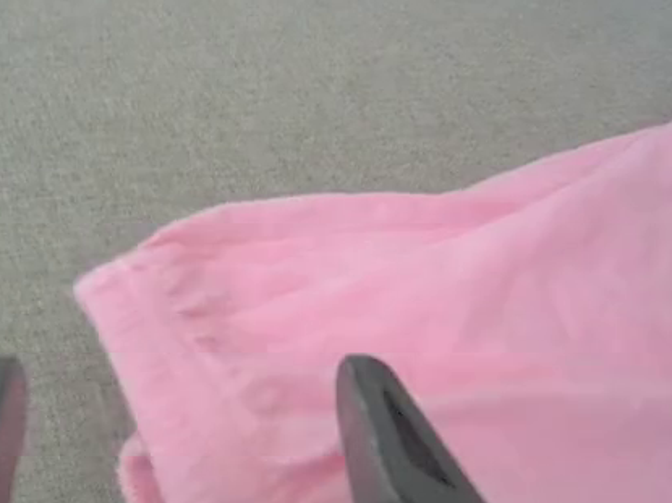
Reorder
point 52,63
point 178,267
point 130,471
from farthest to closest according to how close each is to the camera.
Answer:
point 52,63 > point 178,267 > point 130,471

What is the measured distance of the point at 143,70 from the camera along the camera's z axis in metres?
0.267

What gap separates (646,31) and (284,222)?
227mm

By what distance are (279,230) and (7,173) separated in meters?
0.081

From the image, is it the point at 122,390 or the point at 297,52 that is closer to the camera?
the point at 122,390

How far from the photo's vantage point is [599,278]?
0.233 metres

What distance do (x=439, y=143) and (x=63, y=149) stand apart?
0.404ft

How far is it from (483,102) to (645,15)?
0.419ft

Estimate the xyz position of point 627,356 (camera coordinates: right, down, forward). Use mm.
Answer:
(75, 27, 219)

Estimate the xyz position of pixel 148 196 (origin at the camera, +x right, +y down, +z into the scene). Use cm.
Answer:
(-5.4, -1.6, 22.7)

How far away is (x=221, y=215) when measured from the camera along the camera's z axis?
0.687ft

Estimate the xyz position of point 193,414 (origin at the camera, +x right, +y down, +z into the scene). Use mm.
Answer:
(-31, 36, 170)

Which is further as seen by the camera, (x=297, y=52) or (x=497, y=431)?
(x=297, y=52)

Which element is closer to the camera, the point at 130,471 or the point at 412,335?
the point at 130,471

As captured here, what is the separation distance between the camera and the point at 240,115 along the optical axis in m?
0.261

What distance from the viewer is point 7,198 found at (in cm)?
21.5

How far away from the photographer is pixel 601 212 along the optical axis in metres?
0.245

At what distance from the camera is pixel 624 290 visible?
23.3 cm

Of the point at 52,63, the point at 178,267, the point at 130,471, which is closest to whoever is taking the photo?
the point at 130,471

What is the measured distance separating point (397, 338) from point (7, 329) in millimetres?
97

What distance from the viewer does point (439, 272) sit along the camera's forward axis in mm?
217

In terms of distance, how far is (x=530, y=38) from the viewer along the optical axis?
1.112ft
